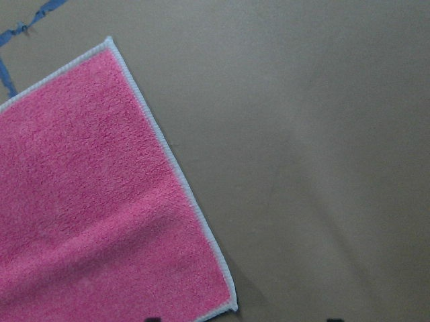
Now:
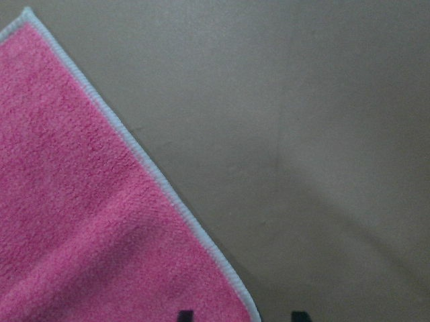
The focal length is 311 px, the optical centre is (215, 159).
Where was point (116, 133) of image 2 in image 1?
[159, 146]
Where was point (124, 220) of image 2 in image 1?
[155, 210]
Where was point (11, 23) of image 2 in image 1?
[95, 46]
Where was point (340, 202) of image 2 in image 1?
[311, 229]
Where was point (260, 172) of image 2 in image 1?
[258, 195]
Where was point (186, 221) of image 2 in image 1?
[198, 220]
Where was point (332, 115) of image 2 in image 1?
[319, 164]
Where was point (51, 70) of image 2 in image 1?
[120, 89]
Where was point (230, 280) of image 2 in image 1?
[221, 267]
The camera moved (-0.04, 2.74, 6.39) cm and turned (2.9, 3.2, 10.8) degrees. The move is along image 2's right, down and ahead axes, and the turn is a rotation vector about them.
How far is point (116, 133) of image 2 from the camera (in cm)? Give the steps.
In image 1: (159, 146)
Lens distortion: small
With the camera's turn undone = (159, 146) rotated by (-2.9, -3.2, -10.8) degrees = (141, 174)
Shift in y = 174 - 133 = 41 px
Pixels from centre = 174 - 159 = 15 px
Depth = (focal length · move down - pixels from centre · move ahead) / shift = (311 · 2.74 - 15 · 6.39) / 41 = (852.14 - 95.85) / 41 = 756.29 / 41 = 18.4 cm
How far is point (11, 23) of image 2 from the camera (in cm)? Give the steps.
In image 1: (95, 46)
Lens distortion: small
With the camera's turn undone = (95, 46) rotated by (-2.9, -3.2, -10.8) degrees = (59, 87)
Shift in y = 87 - 23 = 64 px
Pixels from centre = 87 - 159 = -72 px
Depth = (focal length · move down - pixels from centre · move ahead) / shift = (311 · 2.74 - (-72) · 6.39) / 64 = (852.14 - (-460.08)) / 64 = 1312.22 / 64 = 20.5 cm
